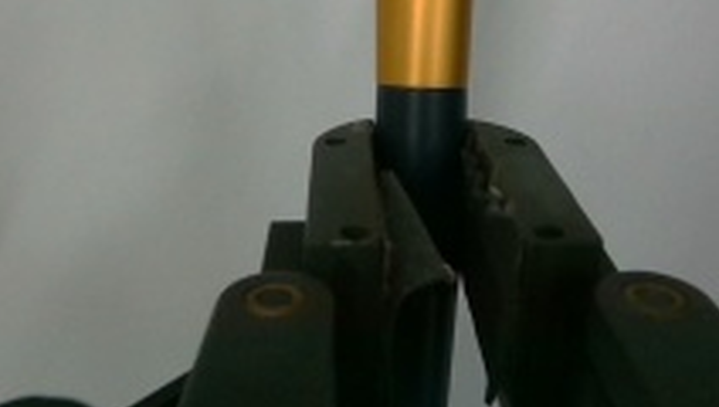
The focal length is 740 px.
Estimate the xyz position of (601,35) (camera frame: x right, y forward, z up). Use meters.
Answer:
(0.050, 0.149, 0.035)

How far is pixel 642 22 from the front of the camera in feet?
0.491

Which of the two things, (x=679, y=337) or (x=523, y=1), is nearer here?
(x=679, y=337)

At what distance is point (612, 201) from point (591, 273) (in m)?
0.081

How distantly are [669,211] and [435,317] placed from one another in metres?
0.082

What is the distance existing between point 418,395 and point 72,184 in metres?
0.089

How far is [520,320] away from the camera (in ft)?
0.243

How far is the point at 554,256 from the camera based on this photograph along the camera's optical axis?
0.236 feet

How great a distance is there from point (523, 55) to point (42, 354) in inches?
4.43

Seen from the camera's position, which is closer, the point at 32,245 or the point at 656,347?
the point at 656,347

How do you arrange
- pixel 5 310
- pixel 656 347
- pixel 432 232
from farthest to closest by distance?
pixel 5 310 → pixel 432 232 → pixel 656 347

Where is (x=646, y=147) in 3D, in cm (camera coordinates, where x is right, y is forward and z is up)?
(5.8, 14.9, 1.1)

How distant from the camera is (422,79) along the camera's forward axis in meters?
0.084

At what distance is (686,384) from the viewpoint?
0.188 feet

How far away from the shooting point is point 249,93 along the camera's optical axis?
149mm

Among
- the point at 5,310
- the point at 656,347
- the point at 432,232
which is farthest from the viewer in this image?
the point at 5,310

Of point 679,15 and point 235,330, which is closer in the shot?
point 235,330

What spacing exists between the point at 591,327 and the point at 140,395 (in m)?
0.104

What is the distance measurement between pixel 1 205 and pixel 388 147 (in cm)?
9.5

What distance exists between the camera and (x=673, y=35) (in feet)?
0.490

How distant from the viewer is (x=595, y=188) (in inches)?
5.83

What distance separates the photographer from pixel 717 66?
0.490 ft

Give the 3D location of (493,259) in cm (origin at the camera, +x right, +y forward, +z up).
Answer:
(1.5, 8.1, -0.6)
